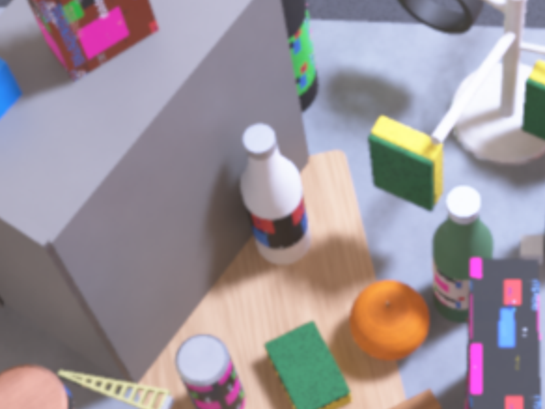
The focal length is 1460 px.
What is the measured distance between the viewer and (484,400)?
3.871ft

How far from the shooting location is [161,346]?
153.7 cm

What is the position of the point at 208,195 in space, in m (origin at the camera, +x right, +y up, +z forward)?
(-0.063, 0.009, 1.435)

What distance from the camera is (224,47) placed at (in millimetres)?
1297

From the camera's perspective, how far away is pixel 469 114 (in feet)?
5.306

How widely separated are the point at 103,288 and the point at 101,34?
241mm

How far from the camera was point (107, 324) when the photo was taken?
138.9 cm

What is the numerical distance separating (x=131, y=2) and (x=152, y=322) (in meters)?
0.379

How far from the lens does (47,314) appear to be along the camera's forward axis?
1.479 metres

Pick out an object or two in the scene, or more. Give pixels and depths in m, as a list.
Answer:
- sponge (405, 163): 1.397 m
- bottle (458, 251): 1.384 m
- can (209, 380): 1.387 m

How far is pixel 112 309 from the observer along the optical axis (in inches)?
54.42

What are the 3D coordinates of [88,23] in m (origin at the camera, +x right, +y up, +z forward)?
(-0.152, 0.150, 1.222)

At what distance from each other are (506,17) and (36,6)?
491mm

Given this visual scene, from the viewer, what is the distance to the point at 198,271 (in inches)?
59.74
